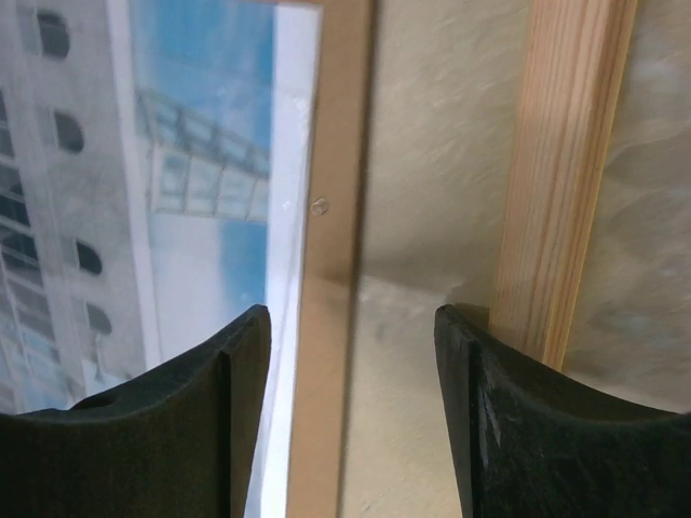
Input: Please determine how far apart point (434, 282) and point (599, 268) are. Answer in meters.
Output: 0.046 m
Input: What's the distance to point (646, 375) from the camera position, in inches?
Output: 4.9 in
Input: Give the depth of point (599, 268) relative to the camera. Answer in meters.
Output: 0.121 m
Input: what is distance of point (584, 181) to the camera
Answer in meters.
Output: 0.111 m
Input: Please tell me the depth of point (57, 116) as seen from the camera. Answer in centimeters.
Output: 19.6 cm
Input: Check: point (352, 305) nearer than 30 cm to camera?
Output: yes
